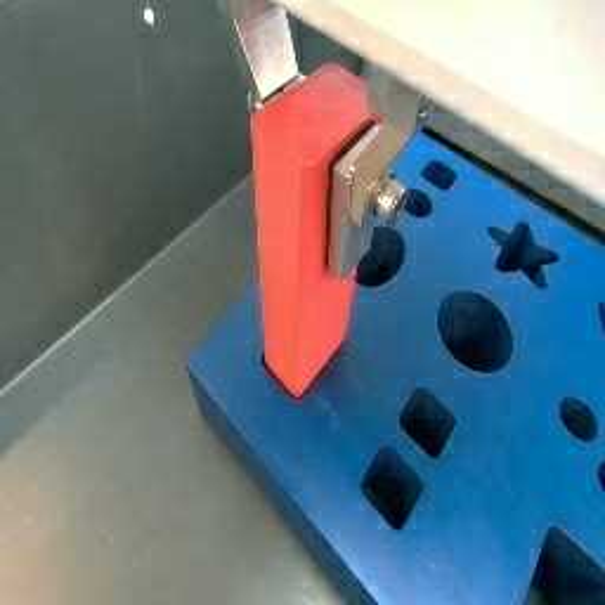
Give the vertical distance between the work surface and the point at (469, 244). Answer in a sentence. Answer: It's 47 mm up.
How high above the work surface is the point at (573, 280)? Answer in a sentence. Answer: Its height is 47 mm.
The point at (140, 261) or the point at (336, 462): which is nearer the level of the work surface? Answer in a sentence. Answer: The point at (140, 261) is lower.
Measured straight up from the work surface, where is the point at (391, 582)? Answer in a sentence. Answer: Its height is 48 mm.
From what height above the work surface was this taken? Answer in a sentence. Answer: It's 218 mm up.
